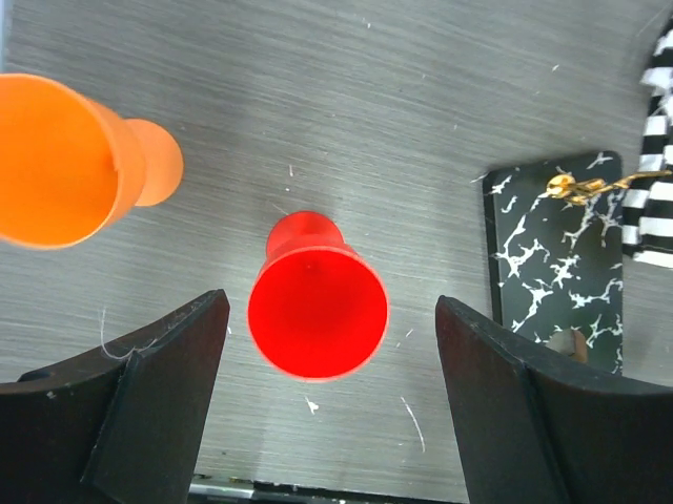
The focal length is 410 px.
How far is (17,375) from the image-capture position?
386 mm

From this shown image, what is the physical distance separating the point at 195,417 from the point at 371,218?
0.304 metres

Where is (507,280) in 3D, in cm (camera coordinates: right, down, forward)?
(17.1, 2.7, 41.3)

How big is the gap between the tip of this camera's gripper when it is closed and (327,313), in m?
0.160

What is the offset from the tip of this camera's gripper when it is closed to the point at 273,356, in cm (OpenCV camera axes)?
(-3.6, 4.5, 9.8)

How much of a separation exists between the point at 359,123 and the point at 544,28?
19.7 centimetres

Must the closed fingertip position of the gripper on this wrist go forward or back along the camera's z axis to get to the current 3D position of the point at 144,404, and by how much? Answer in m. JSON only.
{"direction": "back", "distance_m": 0.065}

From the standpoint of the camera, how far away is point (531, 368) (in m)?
0.081

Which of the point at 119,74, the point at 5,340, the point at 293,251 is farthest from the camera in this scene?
the point at 5,340

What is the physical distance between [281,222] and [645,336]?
44.0 cm

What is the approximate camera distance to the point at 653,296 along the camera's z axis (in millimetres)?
465

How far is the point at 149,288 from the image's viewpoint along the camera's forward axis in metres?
0.385

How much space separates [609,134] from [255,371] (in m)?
0.433

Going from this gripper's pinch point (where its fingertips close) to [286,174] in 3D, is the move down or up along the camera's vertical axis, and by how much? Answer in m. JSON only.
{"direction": "up", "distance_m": 0.090}

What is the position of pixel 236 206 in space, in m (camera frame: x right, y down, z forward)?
(-0.093, -0.044, 0.380)

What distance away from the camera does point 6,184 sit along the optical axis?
0.741 ft

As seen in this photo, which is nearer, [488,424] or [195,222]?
[488,424]

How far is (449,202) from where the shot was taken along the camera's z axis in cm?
40.7

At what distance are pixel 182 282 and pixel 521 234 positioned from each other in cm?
33.1

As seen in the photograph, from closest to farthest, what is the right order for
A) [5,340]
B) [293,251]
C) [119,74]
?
[293,251] < [119,74] < [5,340]

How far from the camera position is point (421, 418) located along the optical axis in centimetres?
45.8

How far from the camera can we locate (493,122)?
395 millimetres

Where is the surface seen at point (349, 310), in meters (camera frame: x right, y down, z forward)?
(0.009, 0.041, 0.296)

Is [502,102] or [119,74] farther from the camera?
[502,102]

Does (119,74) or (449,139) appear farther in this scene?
(449,139)

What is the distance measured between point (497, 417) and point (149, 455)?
0.077 meters

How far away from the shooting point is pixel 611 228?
417mm
